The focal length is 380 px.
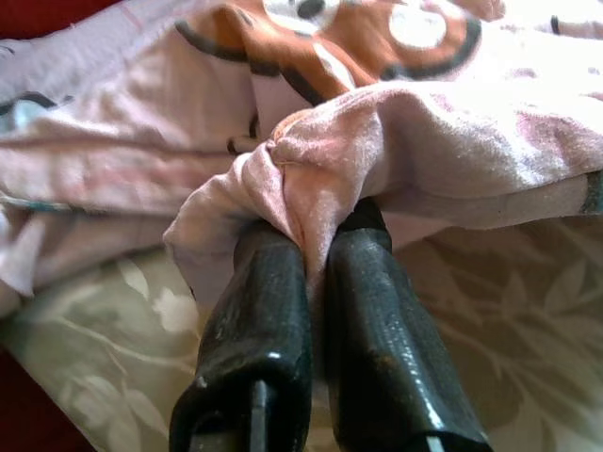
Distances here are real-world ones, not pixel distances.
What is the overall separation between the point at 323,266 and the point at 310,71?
0.183 m

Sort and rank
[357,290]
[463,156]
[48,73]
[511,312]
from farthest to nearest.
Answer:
[48,73] > [511,312] > [463,156] > [357,290]

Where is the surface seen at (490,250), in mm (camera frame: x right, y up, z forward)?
(102, -15, 197)

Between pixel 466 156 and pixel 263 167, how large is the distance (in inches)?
1.77

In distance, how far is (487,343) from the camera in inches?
6.99

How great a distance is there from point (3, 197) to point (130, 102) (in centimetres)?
10.6

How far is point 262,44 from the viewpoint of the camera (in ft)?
0.741

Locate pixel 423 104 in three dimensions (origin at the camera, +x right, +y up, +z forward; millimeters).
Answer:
(27, 26, 80)

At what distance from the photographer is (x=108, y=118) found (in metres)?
0.262

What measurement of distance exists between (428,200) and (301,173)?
35mm

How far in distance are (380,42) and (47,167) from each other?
24.7cm

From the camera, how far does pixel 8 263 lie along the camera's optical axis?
9.80 inches

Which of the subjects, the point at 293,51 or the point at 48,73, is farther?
the point at 48,73

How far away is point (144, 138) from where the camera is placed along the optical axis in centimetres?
25.6

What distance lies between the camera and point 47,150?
0.263 meters

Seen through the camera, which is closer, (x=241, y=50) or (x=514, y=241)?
(x=514, y=241)

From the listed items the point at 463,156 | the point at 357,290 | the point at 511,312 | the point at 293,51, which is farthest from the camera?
the point at 293,51

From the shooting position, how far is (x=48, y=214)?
0.257 metres

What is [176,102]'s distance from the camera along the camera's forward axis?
257 mm

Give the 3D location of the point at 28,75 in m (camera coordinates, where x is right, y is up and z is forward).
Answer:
(-0.252, 0.138, 0.350)

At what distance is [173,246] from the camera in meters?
0.103

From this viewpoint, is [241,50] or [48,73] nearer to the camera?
[241,50]

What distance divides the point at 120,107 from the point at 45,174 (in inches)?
2.68
